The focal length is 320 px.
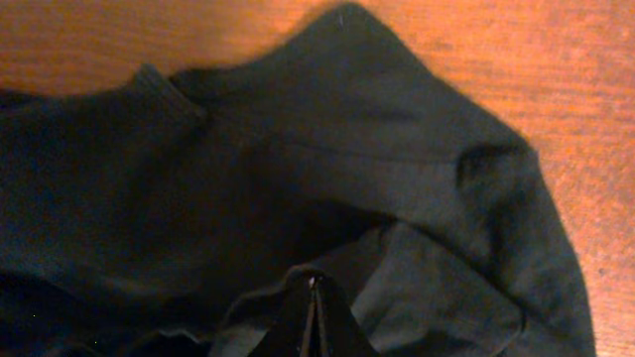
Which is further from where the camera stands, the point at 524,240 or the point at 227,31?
the point at 227,31

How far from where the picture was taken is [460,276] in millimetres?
134

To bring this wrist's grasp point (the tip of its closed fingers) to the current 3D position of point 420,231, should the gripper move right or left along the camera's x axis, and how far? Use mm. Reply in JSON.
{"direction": "right", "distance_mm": 46}

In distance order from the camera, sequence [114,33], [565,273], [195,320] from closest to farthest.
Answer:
1. [565,273]
2. [195,320]
3. [114,33]

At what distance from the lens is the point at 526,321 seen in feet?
0.424

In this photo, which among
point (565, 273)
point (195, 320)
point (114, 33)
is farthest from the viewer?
point (114, 33)

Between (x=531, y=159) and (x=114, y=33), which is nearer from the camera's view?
(x=531, y=159)

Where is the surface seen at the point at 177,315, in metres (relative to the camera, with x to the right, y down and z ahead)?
(-0.065, 0.066, 0.152)

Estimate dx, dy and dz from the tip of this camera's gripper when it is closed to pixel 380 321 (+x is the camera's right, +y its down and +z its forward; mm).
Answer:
(28, 26, 41)

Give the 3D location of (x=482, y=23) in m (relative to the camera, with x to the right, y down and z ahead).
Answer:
(0.078, -0.071, 0.148)

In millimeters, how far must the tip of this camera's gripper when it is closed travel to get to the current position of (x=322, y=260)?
50

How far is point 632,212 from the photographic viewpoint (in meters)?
0.132

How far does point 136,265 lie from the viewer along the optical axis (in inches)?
6.11

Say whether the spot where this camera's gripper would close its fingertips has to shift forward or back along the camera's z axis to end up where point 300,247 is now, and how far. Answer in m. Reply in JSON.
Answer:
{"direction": "forward", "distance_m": 0.053}

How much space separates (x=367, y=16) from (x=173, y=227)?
13.9 centimetres

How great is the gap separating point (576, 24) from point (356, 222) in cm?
13.2

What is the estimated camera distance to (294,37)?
15.9 centimetres

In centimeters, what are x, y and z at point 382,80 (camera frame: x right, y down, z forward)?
(3.2, -4.5, 14.9)

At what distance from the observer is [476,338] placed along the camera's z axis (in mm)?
130

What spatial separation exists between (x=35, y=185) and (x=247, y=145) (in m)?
0.116

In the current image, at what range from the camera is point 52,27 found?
0.179 meters

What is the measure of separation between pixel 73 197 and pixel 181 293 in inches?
2.97

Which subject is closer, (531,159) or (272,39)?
(531,159)

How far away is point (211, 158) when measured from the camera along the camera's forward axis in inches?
6.28

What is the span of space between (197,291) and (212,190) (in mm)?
48

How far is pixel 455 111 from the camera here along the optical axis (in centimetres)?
14.4

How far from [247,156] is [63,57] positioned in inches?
4.75
